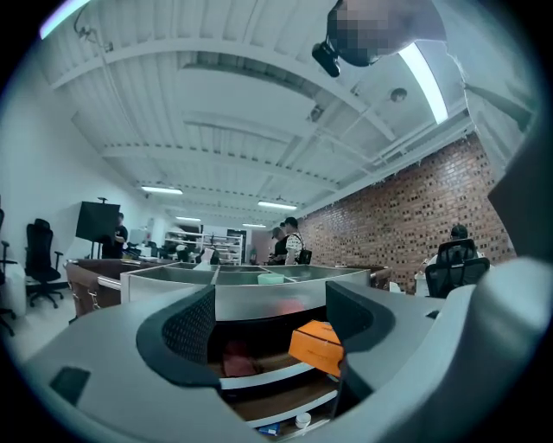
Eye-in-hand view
Prompt: Find the depth of point (367, 204). (in feet)
Response: 8.4

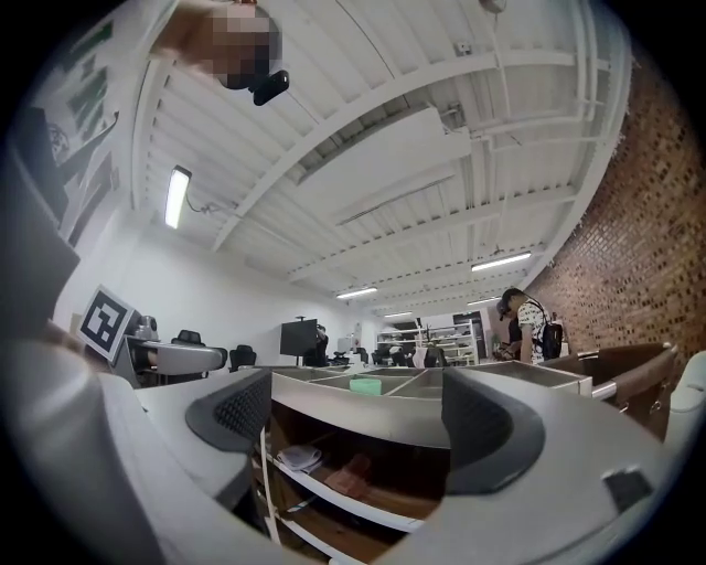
Prompt: Find the depth of point (305, 309). (in feet)
Response: 14.6

